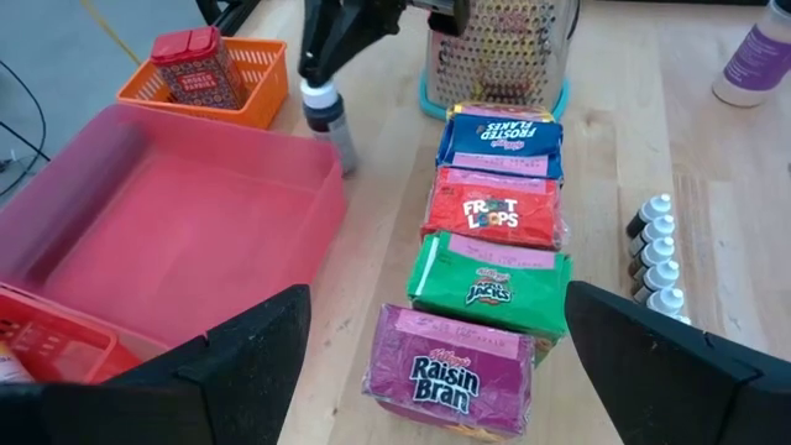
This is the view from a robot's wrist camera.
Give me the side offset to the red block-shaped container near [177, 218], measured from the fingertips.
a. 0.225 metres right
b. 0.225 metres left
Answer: b.
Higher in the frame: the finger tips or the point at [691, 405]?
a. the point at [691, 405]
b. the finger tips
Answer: b.
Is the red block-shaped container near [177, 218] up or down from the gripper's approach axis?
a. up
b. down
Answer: b.
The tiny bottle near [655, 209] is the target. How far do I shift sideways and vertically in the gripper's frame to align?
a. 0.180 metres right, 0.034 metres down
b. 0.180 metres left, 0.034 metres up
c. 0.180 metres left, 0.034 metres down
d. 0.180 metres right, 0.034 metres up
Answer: a.
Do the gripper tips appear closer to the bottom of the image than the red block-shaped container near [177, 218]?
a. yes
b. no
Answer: a.
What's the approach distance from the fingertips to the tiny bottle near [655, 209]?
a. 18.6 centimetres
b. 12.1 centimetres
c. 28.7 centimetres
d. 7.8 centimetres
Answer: a.
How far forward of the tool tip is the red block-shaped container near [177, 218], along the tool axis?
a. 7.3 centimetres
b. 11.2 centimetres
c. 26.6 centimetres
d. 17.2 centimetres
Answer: c.
